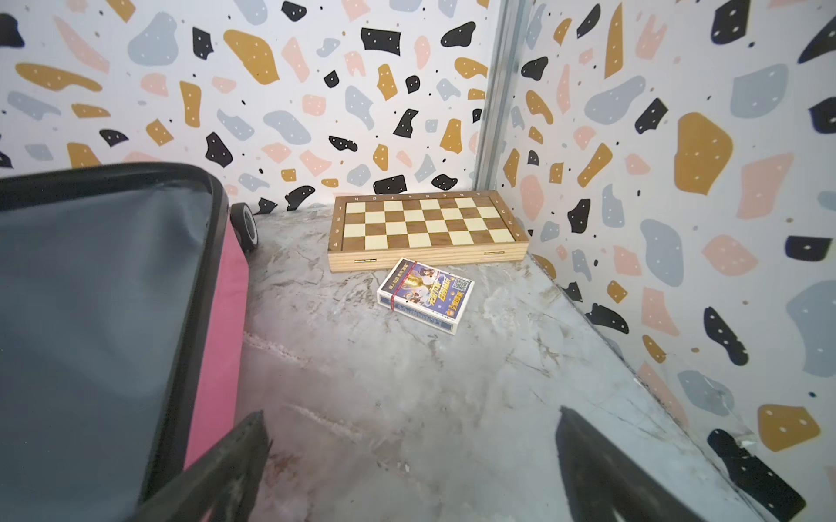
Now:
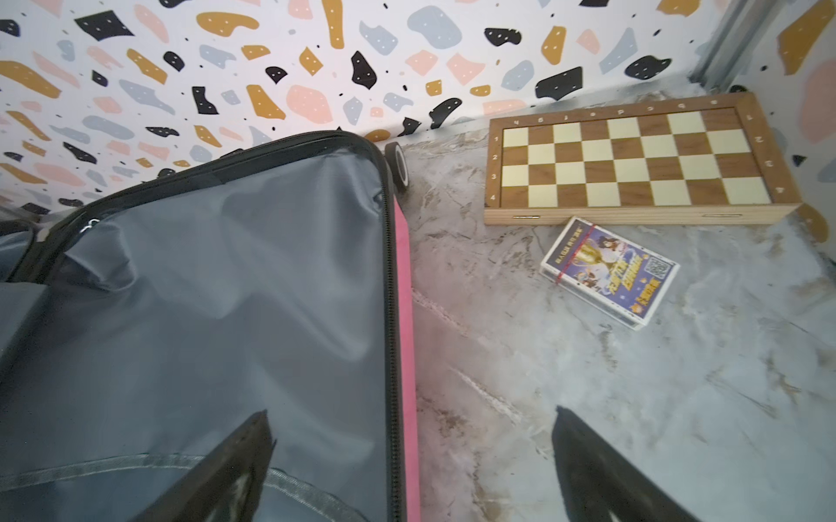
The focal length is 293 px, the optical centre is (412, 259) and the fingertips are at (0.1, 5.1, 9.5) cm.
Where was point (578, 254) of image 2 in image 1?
[405, 281]
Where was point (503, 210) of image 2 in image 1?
[345, 253]
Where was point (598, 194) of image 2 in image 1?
[416, 240]
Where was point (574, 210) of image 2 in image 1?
[401, 251]
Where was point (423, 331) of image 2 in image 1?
[257, 372]
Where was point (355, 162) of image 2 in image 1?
[190, 195]
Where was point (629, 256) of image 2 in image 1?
[442, 279]
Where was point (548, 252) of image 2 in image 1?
[383, 283]
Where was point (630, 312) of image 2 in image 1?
[446, 316]
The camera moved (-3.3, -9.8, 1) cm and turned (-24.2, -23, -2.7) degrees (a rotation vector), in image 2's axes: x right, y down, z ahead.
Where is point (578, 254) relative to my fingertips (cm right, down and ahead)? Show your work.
Match in image 1: (405, 281)
Lens distortion: small
Corrected for the turn = (405, 281) rotated by (24.2, 23, 2.7) degrees = (536, 150)
Disparity in y = 150 - 254 = -104 px
Pixels from centre = 150 - 259 = -109 px
Depth = (focal length * move down - pixels from centre * move ahead) / disparity = (293 * (-9.8) - (-109) * 1) / (-104) = (-2871.4 - (-109)) / (-104) = -2762.4 / (-104) = 26.6 cm
Right of the camera = (x - centre x) * depth / focal length = (578 - 412) * 26.6 / 293 = 15.1 cm
Down from the camera = (y - centre y) * depth / focal length = (254 - 259) * 26.6 / 293 = -0.5 cm
From the fingertips = (right, down, depth) - fingertips = (15.1, -0.5, 26.6) - (0.1, 5.1, 9.5) = (15.0, -5.6, 17.1) cm
Between the fingers? no
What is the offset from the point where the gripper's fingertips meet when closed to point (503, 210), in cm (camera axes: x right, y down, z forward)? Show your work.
Match in image 1: (345, 253)
Lens distortion: small
Corrected for the turn = (345, 253) rotated by (24.2, 23, 2.7) degrees = (469, 118)
Disparity in y = 118 - 210 = -92 px
Pixels from centre = 118 - 259 = -141 px
Depth = (focal length * move down - pixels from centre * move ahead) / disparity = (293 * (-9.8) - (-141) * 1) / (-92) = (-2871.4 - (-141)) / (-92) = -2730.4 / (-92) = 29.7 cm
Right of the camera: about 9.3 cm
Down from the camera: about -4.6 cm
From the fingertips = (right, down, depth) - fingertips = (9.3, -4.6, 29.7) - (0.1, 5.1, 9.5) = (9.2, -9.7, 20.2) cm
Between the fingers? no
